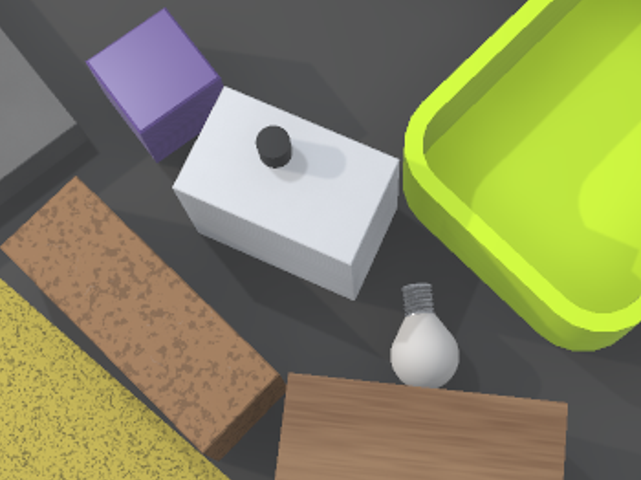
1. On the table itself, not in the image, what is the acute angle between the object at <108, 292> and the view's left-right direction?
44 degrees.
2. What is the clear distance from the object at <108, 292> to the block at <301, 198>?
23mm.
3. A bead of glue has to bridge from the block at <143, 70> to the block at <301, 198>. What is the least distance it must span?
16mm.
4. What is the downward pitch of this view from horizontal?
76 degrees.
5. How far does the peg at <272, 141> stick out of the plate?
14mm.
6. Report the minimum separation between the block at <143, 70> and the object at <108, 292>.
33mm.
